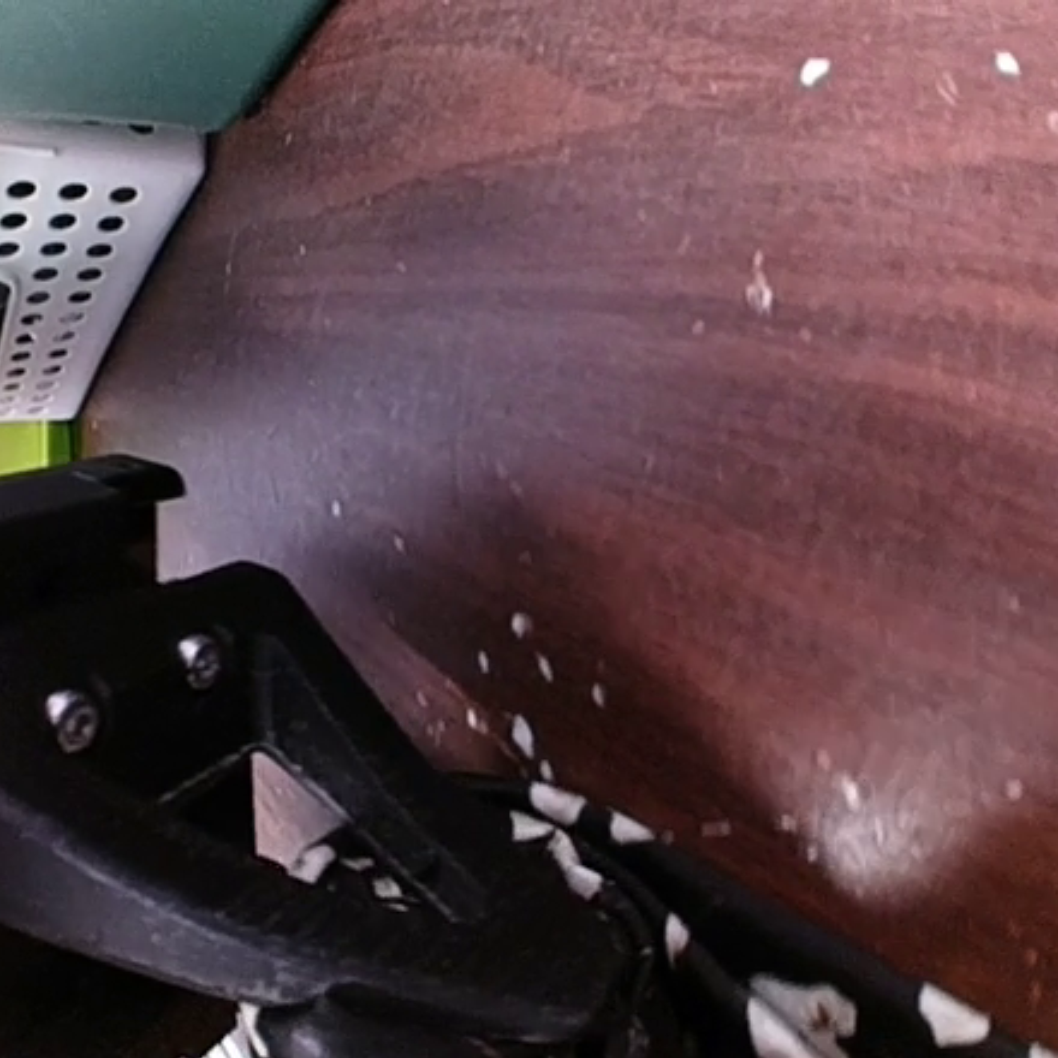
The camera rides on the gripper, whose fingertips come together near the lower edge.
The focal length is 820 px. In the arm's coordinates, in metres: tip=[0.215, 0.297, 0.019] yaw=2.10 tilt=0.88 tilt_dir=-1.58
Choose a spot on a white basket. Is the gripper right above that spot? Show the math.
White basket: at (51, 210)
Where the gripper would land: (592, 1009)
Error right in the picture ≈ -0.168 m
Error up in the picture ≈ 0.160 m
Picture right, in the arm's axes = (cos(yaw), sin(yaw)) = (cos(2.10), sin(2.10)) = (-0.505, 0.863)
Picture up, in the arm's axes = (-sin(yaw), cos(yaw)) = (-0.863, -0.505)
Move = error right × picture right + error up × picture up = -0.168 × (-0.505, 0.863) + 0.160 × (-0.863, -0.505) = (-0.053, -0.226) m
Target = tip + move = (0.215, 0.297) + (-0.053, -0.226) = (0.162, 0.071) m
Distance to move = √((-0.053)² + (-0.226)²) = 0.232 m
Lined up (within 0.02 m)? 0.232 ≥ 0.02, so no
